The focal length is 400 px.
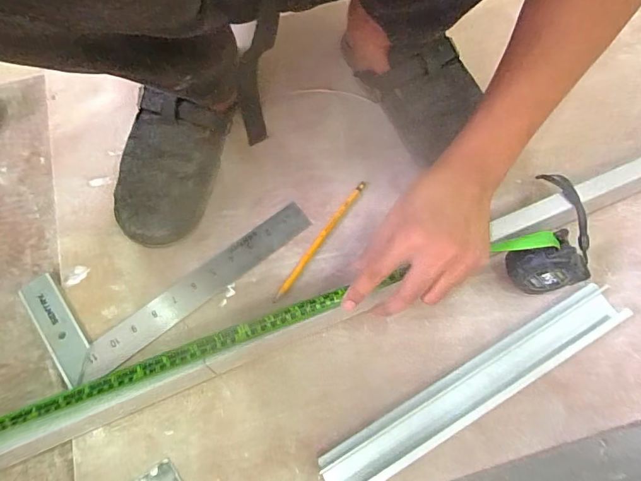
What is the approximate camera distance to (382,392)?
41.3cm

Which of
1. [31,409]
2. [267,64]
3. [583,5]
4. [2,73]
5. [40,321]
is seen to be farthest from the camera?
[2,73]

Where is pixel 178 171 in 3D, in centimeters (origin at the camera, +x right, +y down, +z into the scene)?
(-15.6, -7.6, 44.3)

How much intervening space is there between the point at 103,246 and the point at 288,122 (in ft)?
0.885

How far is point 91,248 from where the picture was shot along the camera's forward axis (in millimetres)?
469

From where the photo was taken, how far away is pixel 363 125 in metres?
0.514

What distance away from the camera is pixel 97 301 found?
0.449 meters

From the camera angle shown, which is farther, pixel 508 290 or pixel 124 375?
pixel 508 290

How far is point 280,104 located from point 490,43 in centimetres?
28.1

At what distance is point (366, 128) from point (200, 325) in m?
0.311

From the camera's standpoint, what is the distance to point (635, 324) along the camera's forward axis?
1.397 ft

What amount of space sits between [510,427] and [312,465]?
0.654 feet

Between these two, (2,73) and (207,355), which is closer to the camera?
(207,355)

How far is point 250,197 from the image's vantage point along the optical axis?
0.486 metres

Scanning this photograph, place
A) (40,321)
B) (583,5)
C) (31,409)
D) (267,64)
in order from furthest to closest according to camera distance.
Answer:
1. (267,64)
2. (40,321)
3. (31,409)
4. (583,5)

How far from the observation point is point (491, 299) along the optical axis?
438 mm

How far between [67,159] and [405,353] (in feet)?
1.565

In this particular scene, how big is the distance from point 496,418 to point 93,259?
47.0 centimetres

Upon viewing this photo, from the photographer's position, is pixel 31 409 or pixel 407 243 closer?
pixel 407 243

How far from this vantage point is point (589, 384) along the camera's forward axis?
0.412m

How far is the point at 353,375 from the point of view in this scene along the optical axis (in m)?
0.418

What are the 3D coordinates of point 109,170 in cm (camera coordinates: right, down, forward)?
(-26.6, -8.8, 50.7)

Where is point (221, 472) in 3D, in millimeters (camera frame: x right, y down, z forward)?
(-96, 225, 390)
